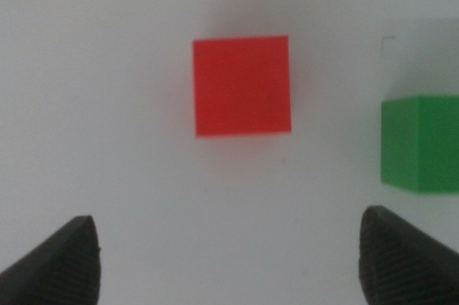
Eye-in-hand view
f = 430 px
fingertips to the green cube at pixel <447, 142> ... 0.15 meters.
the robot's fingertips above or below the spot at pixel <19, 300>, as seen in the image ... Above.
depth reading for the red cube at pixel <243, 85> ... 0.22 meters.
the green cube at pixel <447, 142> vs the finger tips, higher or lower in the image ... Higher.
